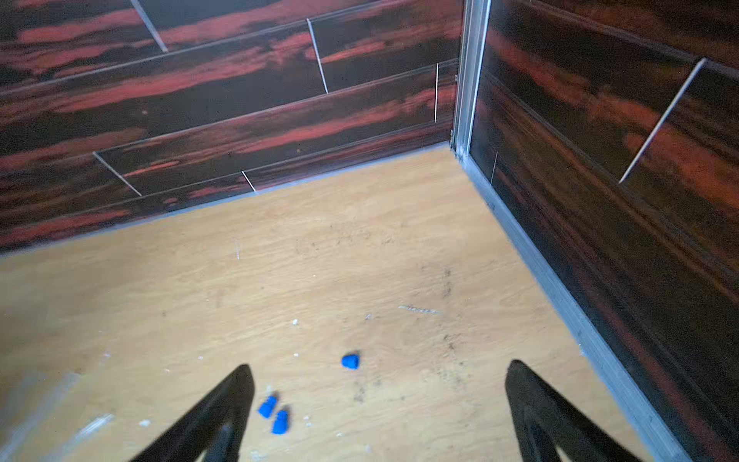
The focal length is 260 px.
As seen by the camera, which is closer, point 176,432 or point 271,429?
point 176,432

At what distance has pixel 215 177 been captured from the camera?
1.883 ft

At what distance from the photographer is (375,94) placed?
518mm

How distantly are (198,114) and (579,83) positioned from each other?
59.4 cm

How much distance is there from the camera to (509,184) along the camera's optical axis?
489mm

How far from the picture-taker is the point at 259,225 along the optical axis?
1.699 feet

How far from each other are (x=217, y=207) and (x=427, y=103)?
50.5 centimetres

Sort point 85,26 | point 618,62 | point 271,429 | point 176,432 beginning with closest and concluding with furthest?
point 176,432, point 618,62, point 271,429, point 85,26

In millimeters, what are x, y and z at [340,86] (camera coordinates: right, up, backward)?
(-65, 254, -496)

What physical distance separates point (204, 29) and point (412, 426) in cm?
58.5

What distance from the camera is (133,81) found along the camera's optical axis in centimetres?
42.3

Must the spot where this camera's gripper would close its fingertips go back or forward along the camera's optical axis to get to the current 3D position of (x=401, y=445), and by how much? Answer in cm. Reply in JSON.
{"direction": "forward", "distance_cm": 18.1}

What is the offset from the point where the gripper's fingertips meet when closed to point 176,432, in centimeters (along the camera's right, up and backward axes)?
(-5.1, 0.2, 2.9)

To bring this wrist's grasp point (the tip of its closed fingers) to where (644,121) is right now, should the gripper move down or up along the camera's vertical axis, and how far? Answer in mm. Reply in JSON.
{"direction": "up", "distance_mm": 145}

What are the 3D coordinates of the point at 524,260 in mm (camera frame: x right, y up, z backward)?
(224, -44, -385)

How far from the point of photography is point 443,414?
0.943ft

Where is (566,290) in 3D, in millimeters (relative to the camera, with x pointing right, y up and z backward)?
(295, -88, -397)

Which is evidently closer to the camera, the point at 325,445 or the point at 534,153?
the point at 325,445

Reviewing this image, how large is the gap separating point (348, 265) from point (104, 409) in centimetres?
36.6

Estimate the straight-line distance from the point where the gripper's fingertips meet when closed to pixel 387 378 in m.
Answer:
0.25

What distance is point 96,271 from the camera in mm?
504

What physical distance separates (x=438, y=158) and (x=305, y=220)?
1.007 feet

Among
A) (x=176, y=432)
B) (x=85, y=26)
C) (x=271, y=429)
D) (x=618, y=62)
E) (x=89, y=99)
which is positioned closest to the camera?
(x=176, y=432)

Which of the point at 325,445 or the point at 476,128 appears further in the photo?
the point at 476,128

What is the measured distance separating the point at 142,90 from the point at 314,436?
0.56 m

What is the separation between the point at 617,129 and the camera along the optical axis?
27.0 cm

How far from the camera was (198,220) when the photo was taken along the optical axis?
555 mm
